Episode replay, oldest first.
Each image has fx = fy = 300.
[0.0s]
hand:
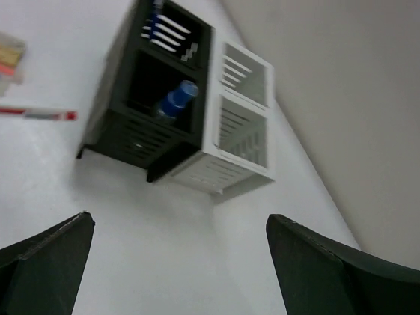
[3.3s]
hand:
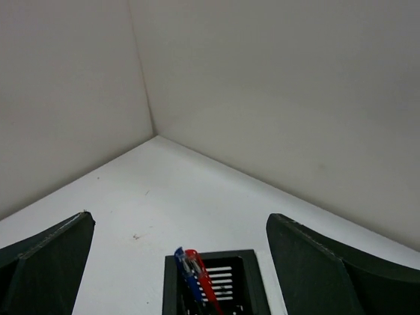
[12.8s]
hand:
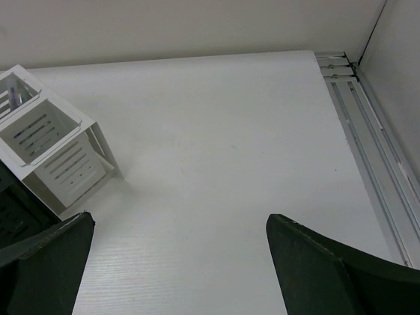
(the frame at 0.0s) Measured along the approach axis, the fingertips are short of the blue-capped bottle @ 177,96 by 17.8 cm.
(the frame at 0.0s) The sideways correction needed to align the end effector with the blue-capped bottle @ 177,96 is 0.2 cm to the left.
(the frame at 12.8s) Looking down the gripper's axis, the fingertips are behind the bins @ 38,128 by 22.4 cm.
